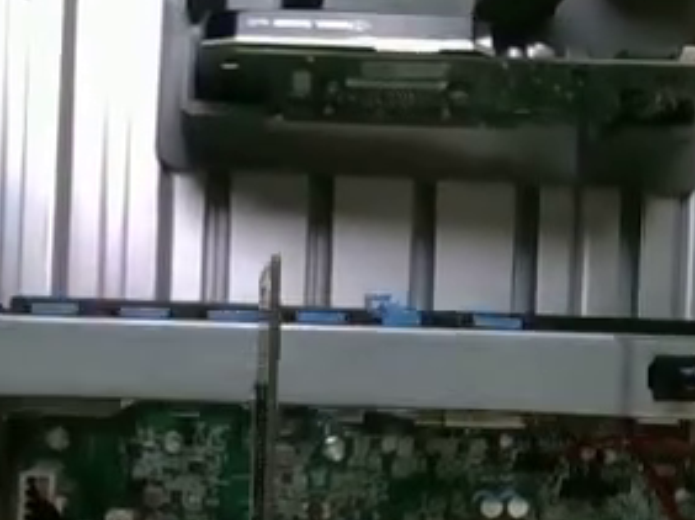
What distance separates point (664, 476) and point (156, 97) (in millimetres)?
236

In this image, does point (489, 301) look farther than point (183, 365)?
Yes

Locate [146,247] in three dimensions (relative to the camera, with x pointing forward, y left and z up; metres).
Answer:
(0.370, 0.077, 0.005)

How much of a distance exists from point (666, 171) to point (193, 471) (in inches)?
8.40

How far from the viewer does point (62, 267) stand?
364 millimetres

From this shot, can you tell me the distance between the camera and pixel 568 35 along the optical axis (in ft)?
1.30

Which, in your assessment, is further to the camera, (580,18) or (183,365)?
(580,18)

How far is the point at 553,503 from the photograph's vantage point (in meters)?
0.36

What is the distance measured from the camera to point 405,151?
386mm

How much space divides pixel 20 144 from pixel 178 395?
206 mm

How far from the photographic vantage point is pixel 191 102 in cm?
33.9

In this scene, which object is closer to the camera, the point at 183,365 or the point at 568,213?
the point at 183,365

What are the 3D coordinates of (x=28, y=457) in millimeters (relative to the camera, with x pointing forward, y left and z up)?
(334, 115, -71)

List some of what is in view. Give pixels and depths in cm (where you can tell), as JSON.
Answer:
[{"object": "grey holder", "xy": [430, 149], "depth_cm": 38.7}, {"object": "edge-on ram", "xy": [269, 494]}, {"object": "motherboard", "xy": [501, 516], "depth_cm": 36.0}]

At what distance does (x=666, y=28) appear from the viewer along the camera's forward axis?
15.89 inches

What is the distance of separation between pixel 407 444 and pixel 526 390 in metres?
0.15

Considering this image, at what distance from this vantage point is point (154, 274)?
37.0 centimetres

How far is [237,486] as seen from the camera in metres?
0.35
